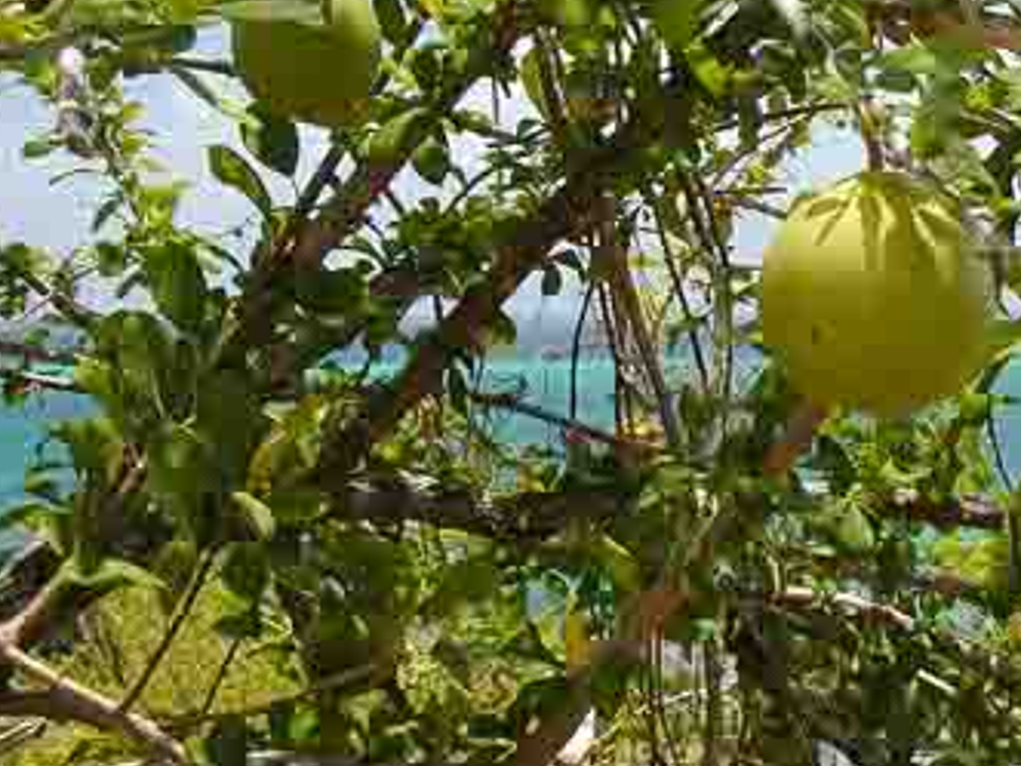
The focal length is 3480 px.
> Determine whether point (106, 506) is positioned farther from the camera than the yellow-green fruit at (874, 296). Yes or no?
Yes.
> Estimate how far point (844, 219) lies from the yellow-green fruit at (874, 296) in the physical scene.
Approx. 5 centimetres.
> I'm trying to tell which is farther from the camera, point (844, 219) or point (401, 99).
Point (401, 99).
> Is point (884, 204) nearer than 300 centimetres to the camera or not? Yes or no?
Yes.
> Work out how far point (884, 204) is from point (106, 506).
Approx. 82 centimetres.
